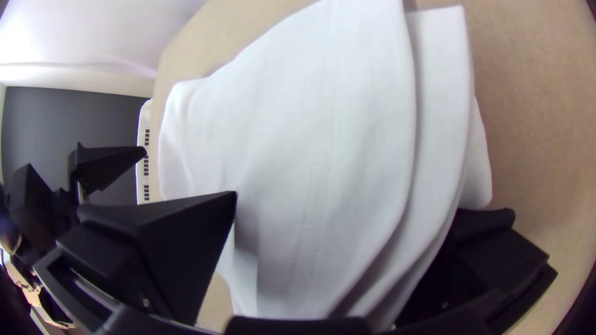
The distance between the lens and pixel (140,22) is 16.9 inches.
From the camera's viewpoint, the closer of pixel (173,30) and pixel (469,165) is pixel (469,165).
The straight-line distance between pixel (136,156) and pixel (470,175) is 9.7 inches.
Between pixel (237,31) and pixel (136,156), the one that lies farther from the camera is pixel (237,31).
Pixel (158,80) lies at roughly 19.6 inches from the camera.
